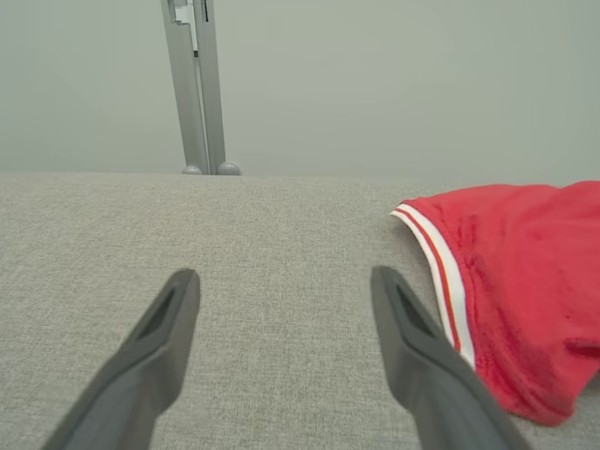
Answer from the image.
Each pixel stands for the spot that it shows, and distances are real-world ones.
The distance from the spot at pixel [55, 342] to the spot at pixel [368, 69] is 59.8 cm.
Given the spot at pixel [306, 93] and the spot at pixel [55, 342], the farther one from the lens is the spot at pixel [306, 93].
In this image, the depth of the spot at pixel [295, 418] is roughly 19.8 cm.
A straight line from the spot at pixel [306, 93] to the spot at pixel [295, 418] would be 59.2 cm long.
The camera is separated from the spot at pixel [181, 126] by 73.6 cm.
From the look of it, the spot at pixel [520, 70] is 67.7 cm from the camera.
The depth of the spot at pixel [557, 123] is 71.4 cm.
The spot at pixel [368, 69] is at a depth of 68.4 cm.
